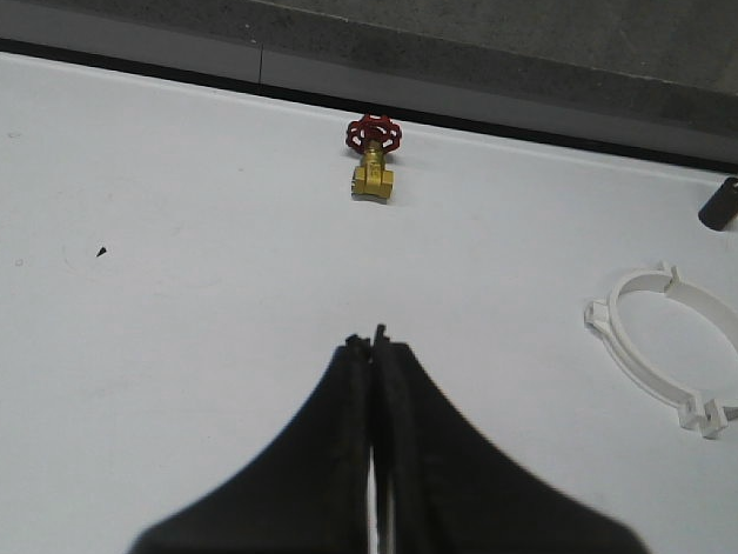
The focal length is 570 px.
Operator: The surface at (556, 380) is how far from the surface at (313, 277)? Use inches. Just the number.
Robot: 7.6
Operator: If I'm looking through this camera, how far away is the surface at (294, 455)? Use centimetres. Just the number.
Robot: 7.9
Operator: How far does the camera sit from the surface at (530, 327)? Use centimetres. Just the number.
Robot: 44.9
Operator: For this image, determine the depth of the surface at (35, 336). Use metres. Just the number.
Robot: 0.363
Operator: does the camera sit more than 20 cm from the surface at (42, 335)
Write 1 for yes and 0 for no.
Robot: 1
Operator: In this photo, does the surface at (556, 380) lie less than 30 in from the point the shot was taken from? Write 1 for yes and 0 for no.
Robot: 1
